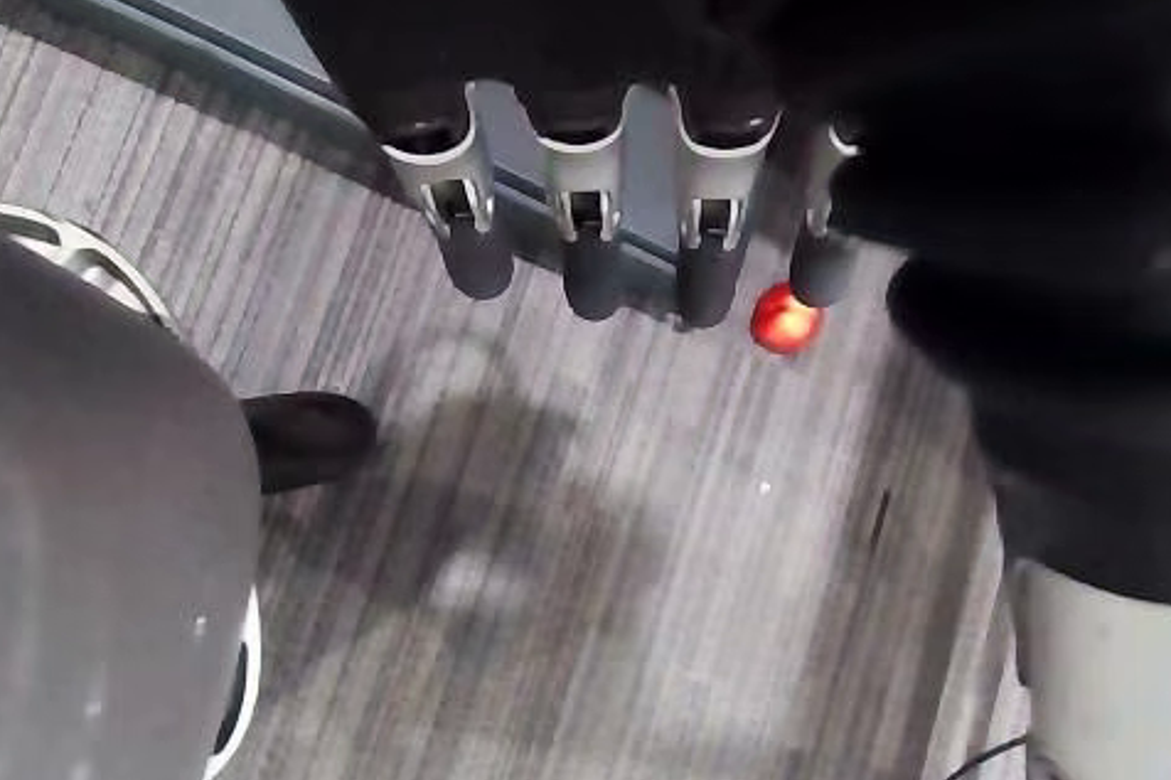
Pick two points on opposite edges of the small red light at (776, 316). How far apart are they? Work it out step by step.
Physical size ≈ 5.9 cm
Endpoints: (758, 303), (809, 341)
Size in pixels = sqrt((809 - 758)^2 + (341 - 303)^2) = 64 px
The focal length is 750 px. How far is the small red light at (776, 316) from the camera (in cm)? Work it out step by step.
Distance from the camera = focal length * physical size / size in pixels = 750 * 5.9 / 64 = 69.1 cm
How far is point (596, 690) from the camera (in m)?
0.66
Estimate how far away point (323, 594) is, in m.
0.58
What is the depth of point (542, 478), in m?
0.63
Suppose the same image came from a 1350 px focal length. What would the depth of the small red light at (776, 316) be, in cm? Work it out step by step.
Distance from the camera = focal length * physical size / size in pixels = 1350 * 5.9 / 64 = 124.5 cm
